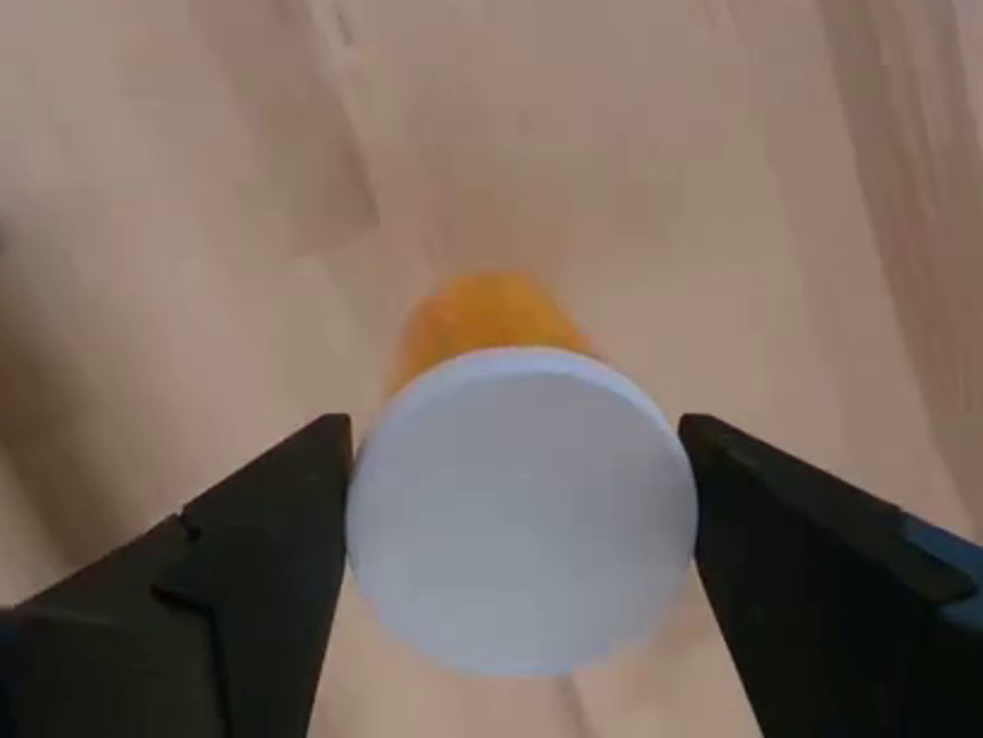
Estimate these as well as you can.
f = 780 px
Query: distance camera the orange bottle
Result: 0.093 m.
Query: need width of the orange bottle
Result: 0.042 m.
